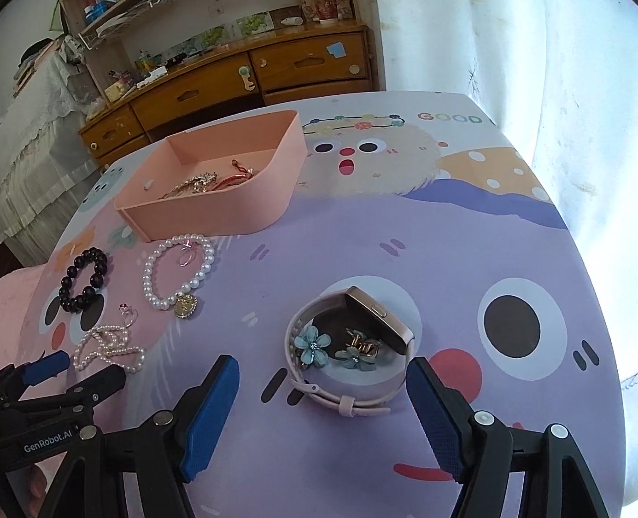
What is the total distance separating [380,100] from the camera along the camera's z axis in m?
0.338

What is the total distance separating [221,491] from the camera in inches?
4.24

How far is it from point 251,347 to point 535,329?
17.4 cm

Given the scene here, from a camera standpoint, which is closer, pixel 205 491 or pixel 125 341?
pixel 205 491

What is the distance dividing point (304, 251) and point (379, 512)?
0.166 m

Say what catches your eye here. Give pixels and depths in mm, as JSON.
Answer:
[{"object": "watch", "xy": [350, 342], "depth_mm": 141}]

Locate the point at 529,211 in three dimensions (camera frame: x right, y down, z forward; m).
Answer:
(0.171, -0.045, 0.184)

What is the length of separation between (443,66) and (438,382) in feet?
1.682

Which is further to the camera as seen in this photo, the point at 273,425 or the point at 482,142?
the point at 482,142

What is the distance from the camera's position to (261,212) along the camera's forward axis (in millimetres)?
205

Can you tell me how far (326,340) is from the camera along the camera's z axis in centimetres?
14.3

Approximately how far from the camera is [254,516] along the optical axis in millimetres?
98

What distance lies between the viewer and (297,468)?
113 millimetres

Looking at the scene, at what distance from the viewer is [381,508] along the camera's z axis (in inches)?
3.67

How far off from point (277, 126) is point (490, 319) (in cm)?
25.3

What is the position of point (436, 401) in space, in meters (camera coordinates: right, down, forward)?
(0.039, 0.046, 0.078)

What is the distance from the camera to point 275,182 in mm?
201

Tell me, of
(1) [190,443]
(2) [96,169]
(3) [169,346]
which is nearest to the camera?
(1) [190,443]
